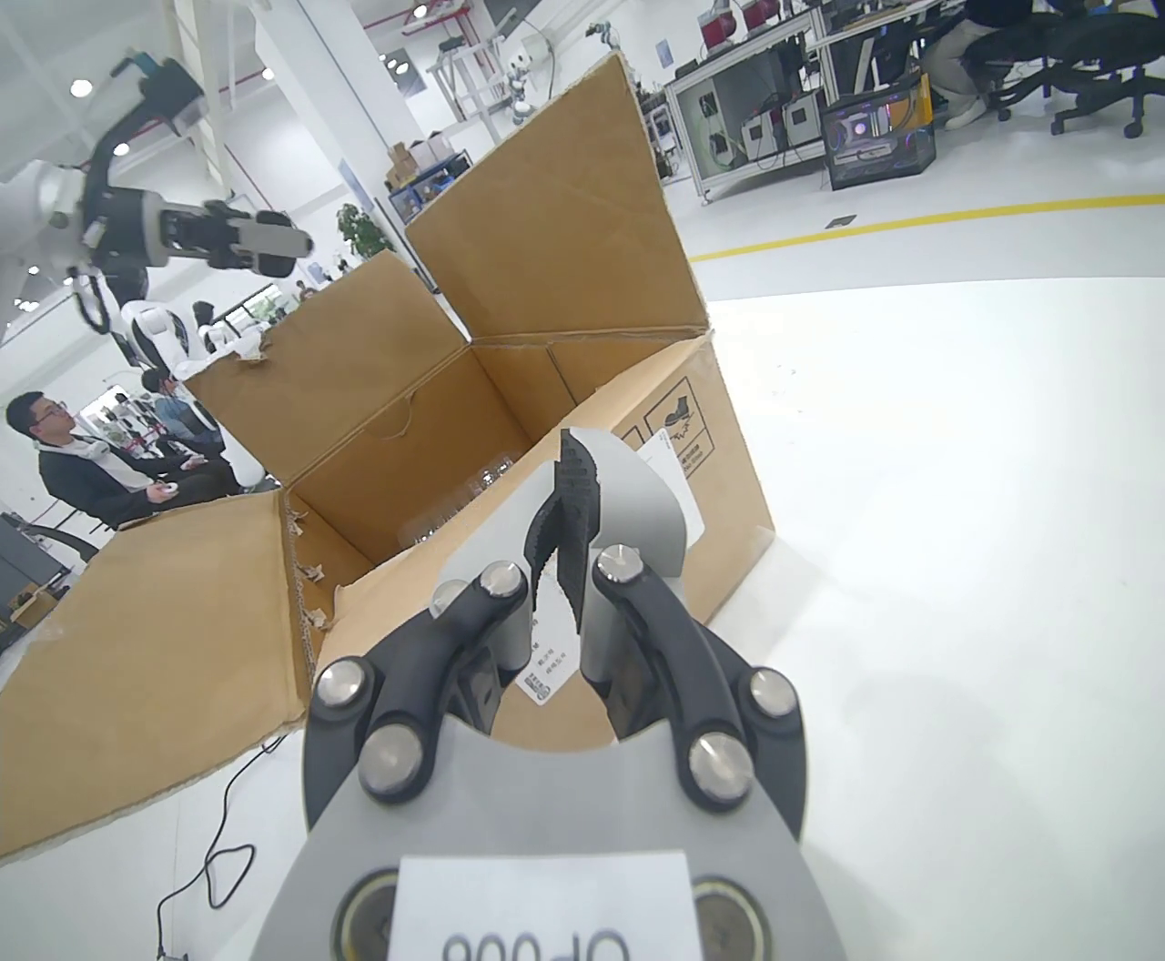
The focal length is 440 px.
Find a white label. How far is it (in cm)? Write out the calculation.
Location: (616, 905)
Edges: (394, 906), (693, 906)
Size in pixels = 693 − 394 = 299 px
Real size ≈ 3.3 cm
Distance = focal length × real size / size in pixels = 440 × 3.3 / 299 = 4.9 cm
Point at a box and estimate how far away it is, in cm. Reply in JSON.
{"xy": [398, 441], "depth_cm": 40.5}
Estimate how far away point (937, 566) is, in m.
0.234
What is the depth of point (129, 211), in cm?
28.9
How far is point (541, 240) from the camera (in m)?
0.239
